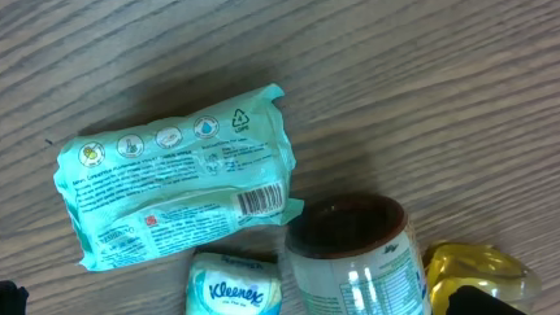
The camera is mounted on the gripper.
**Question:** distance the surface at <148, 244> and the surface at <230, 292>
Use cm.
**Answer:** 5.2 cm

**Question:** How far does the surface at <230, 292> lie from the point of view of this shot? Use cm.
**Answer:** 23.1 cm

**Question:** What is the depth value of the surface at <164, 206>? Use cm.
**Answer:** 21.5 cm

